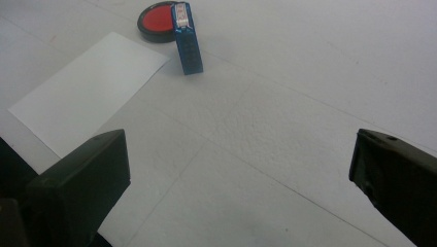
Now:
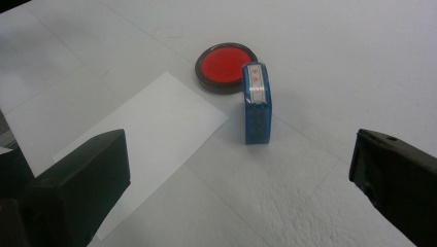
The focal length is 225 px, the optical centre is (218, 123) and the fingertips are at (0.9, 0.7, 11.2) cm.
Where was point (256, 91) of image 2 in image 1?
[182, 22]
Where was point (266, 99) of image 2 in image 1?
[189, 24]
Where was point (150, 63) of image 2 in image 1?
[96, 25]
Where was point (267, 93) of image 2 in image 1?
[190, 20]
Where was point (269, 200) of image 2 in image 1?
[205, 109]
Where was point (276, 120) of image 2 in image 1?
[208, 55]
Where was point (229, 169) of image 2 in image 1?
[172, 94]
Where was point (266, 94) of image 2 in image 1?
[189, 21]
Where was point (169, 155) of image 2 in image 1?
[119, 92]
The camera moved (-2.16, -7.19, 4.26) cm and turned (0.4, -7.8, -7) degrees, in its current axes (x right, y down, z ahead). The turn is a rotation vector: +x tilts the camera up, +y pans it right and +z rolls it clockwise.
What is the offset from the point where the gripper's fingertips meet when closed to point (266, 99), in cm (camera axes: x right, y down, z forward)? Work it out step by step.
In image 1: (189, 24)
Lens distortion: small
Corrected for the turn = (189, 24) rotated by (-0.4, 7.8, 7) degrees = (232, 25)
Shift in y = 25 - 99 = -74 px
Pixels from centre = 25 - 123 = -98 px
Depth = (focal length * move down - pixels from centre * move ahead) / shift = (225 * (-7.19) - (-98) * 4.26) / (-74) = (-1617.75 - (-417.48)) / (-74) = -1200.27 / (-74) = 16.2 cm
Right of the camera = (x - centre x) * depth / focal length = (266 - 218) * 16.2 / 225 = 3.5 cm
Down from the camera = (y - centre y) * depth / focal length = (99 - 123) * 16.2 / 225 = -1.7 cm
From the fingertips = (right, down, depth) - fingertips = (3.5, -1.7, 16.2) - (0.9, 0.7, 11.2) = (2.6, -2.4, 5.0) cm
Between the fingers? no
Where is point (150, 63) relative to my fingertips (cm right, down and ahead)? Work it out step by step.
In image 1: (96, 25)
Lens distortion: small
Corrected for the turn = (96, 25) rotated by (-0.4, 7.8, 7) degrees = (145, 21)
Shift in y = 21 - 63 = -42 px
Pixels from centre = 21 - 123 = -102 px
Depth = (focal length * move down - pixels from centre * move ahead) / shift = (225 * (-7.19) - (-102) * 4.26) / (-42) = (-1617.75 - (-434.52)) / (-42) = -1183.23 / (-42) = 28.2 cm
Right of the camera = (x - centre x) * depth / focal length = (150 - 218) * 28.2 / 225 = -8.5 cm
Down from the camera = (y - centre y) * depth / focal length = (63 - 123) * 28.2 / 225 = -7.5 cm
From the fingertips = (right, down, depth) - fingertips = (-8.5, -7.5, 28.2) - (0.9, 0.7, 11.2) = (-9.4, -8.2, 17.0) cm
Between the fingers? no
